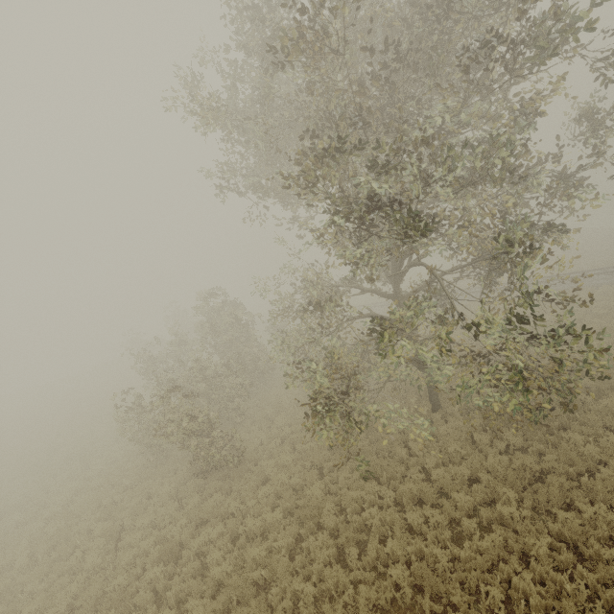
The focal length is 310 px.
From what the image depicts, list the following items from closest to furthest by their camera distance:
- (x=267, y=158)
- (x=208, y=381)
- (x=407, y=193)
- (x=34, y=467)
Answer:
(x=407, y=193), (x=267, y=158), (x=208, y=381), (x=34, y=467)

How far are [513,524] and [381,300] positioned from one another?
3116 centimetres

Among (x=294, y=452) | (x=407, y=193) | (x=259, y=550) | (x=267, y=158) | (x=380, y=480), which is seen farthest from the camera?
(x=294, y=452)

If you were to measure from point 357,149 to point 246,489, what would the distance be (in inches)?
478

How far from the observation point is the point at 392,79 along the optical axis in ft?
29.1

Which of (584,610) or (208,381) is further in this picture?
(208,381)

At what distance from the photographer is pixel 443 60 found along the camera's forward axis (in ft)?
22.1

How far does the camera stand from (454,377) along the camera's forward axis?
15594 mm

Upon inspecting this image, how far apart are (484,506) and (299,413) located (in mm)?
9126

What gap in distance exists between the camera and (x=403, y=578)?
276 inches

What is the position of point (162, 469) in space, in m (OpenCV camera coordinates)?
(-6.79, 7.64, 14.43)

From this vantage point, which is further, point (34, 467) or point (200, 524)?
point (34, 467)

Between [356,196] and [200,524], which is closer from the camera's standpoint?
[356,196]

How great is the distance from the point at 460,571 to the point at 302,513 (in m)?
4.44

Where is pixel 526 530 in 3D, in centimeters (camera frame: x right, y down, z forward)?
(539, 548, 755)

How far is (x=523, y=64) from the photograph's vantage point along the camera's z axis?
709cm

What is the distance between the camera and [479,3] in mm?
6520

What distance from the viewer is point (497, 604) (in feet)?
20.8

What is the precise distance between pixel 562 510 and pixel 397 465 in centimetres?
452

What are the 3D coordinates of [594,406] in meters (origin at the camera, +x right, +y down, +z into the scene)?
(9.98, 3.45, 10.66)

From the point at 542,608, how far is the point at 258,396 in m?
16.1

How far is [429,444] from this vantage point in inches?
450
